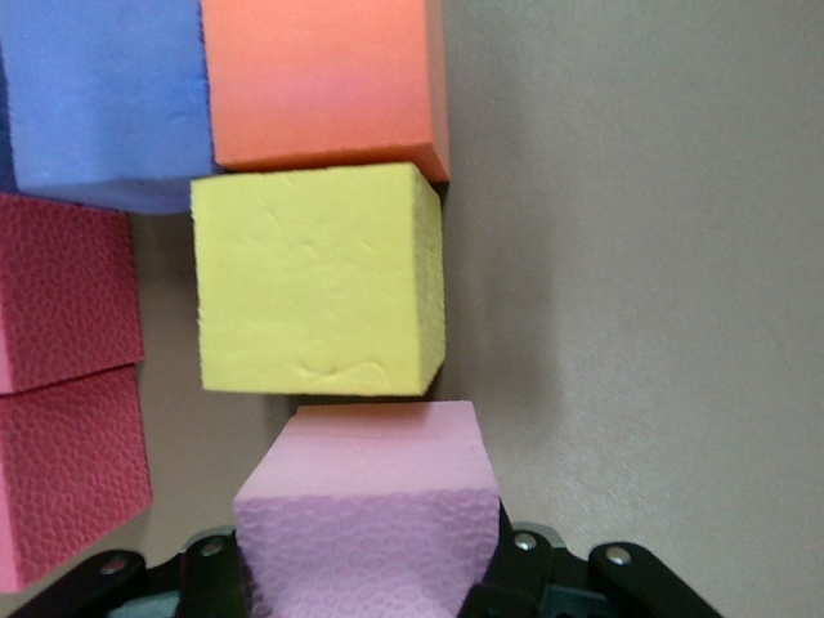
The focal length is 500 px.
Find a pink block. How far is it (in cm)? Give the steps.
Pixel: (367, 511)
Edge pixels: (234, 509), (497, 509)
Span in pixels = 497 − 234 = 263 px
Real span ≈ 6.0 cm
Depth = focal length × real span ÷ span in pixels = 500 × 6.0 ÷ 263 = 11.4 cm
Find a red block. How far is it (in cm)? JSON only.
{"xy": [70, 321], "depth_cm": 17.2}
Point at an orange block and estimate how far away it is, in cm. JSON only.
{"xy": [322, 83], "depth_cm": 12.5}
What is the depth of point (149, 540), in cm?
20.9
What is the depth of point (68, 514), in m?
0.172
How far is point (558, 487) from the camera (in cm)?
18.2
